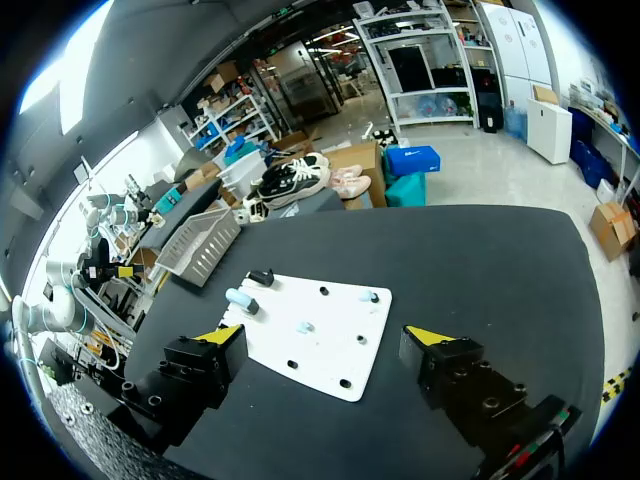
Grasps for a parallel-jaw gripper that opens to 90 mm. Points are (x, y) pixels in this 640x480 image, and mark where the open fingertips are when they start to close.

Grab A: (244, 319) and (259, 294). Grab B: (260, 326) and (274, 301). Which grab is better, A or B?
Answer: A

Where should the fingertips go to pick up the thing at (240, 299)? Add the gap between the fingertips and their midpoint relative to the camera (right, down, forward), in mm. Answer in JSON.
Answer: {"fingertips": [[240, 314], [252, 294]], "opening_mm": 45, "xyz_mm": [-138, 95, 349]}

